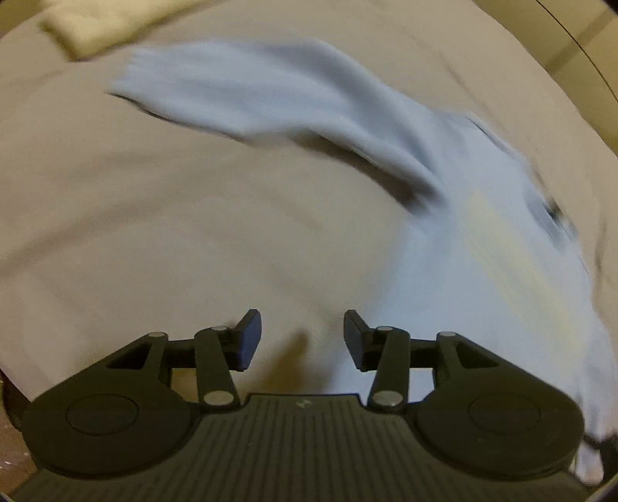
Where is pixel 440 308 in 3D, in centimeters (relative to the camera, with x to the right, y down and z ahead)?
(12.3, 5.2, 24.9)

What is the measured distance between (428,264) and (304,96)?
20.4 centimetres

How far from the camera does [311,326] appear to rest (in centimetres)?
21.6

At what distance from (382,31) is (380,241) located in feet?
1.13

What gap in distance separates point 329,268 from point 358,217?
0.05 m

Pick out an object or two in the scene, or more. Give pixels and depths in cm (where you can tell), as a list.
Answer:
- beige sheet [154,231]: 20.1 cm
- pale blue garment [482,247]: 28.3 cm
- cream folded cloth [89,27]

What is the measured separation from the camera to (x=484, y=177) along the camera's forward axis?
31.5 cm

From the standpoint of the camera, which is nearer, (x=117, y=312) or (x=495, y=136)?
(x=117, y=312)

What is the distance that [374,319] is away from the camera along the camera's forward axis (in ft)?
0.75

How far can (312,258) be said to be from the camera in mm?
230

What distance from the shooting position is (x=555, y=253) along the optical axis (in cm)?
33.1

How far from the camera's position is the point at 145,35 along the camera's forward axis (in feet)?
0.78

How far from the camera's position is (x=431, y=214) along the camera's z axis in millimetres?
272

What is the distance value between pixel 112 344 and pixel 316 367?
156mm

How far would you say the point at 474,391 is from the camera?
5.8 cm

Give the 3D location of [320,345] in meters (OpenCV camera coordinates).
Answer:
(0.010, 0.070, 0.213)

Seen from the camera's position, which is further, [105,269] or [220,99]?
[220,99]
